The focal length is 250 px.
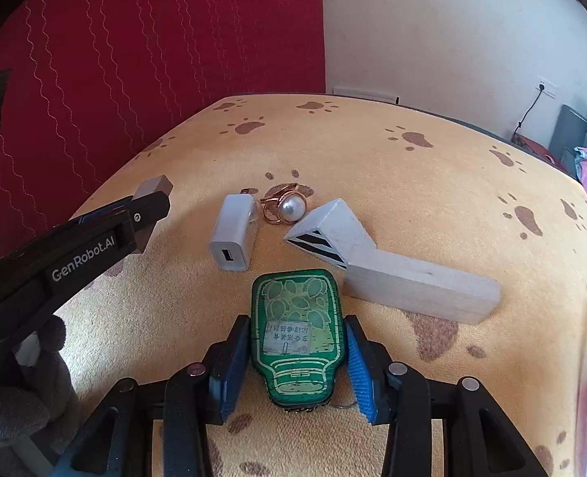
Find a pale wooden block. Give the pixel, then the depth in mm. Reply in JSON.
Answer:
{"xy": [419, 287], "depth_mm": 113}

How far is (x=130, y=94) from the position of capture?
0.282 metres

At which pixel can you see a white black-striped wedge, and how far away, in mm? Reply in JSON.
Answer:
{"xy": [330, 229], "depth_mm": 144}

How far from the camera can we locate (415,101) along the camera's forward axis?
1.217m

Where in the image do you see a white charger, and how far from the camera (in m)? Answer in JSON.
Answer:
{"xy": [233, 233], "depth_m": 0.142}

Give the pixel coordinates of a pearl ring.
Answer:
[285,207]

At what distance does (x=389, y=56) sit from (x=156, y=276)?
1.559 meters

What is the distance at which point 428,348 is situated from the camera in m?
0.115

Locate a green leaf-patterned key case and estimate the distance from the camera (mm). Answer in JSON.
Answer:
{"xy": [297, 327], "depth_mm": 104}

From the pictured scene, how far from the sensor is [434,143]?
0.877 feet

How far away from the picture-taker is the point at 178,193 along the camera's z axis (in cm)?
22.7

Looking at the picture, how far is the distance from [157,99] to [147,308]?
367mm

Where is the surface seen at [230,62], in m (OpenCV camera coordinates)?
(-0.153, -0.428, 0.485)

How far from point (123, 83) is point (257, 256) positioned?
355 millimetres

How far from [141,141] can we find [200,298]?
0.325 m

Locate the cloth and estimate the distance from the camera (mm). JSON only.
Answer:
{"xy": [419, 171], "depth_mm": 223}

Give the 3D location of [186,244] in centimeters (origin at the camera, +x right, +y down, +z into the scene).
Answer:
(-8.1, 0.3, 18.0)

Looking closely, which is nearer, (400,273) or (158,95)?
(400,273)

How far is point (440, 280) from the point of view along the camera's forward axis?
0.110 metres

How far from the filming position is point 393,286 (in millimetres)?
120

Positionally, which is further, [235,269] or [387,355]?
[235,269]

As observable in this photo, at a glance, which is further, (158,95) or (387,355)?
(158,95)

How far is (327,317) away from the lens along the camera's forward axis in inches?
4.20
